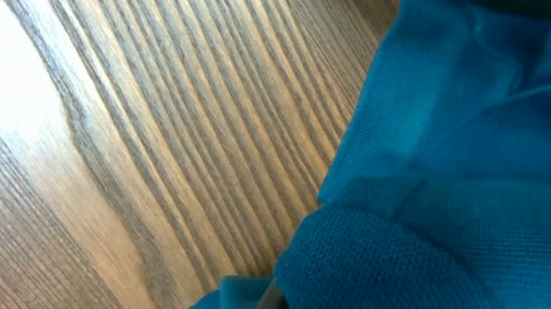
The depth of the surface at 70,64 is 195 millimetres.
The surface at 94,125 has a depth from the camera of 200 millimetres.
The estimated depth of the surface at 130,29 from the camera is 193 millimetres.
